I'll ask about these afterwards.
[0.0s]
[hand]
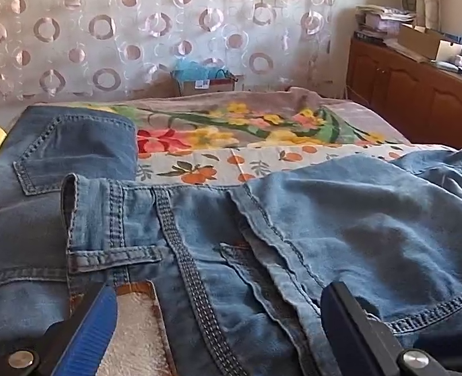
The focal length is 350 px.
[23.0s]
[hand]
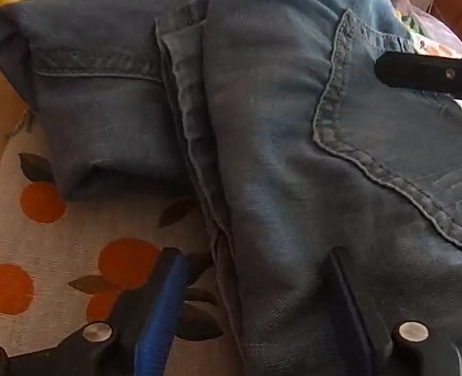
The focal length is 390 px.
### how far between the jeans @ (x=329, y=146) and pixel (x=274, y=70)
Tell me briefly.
That's roughly 3 centimetres.

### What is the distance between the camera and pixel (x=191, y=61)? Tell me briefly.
I'd estimate 15 centimetres.

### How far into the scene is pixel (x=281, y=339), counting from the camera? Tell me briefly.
Looks like 10 centimetres.

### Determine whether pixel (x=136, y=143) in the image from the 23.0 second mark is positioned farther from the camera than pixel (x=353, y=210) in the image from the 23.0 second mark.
Yes.

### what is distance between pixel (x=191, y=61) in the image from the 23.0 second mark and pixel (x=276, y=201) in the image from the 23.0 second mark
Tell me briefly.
roughly 7 centimetres

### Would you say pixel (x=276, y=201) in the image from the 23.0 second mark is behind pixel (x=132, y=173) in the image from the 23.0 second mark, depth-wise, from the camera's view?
No.

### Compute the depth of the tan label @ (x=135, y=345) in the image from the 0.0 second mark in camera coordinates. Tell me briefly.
Depth: 17 centimetres.

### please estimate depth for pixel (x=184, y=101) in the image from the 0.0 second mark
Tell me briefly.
I'd estimate 135 centimetres.

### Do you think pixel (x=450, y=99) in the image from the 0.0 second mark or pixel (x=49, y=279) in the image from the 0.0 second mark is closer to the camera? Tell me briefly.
That's pixel (x=49, y=279) in the image from the 0.0 second mark.

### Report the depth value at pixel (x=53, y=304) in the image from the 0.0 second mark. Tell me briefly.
18 centimetres or so.

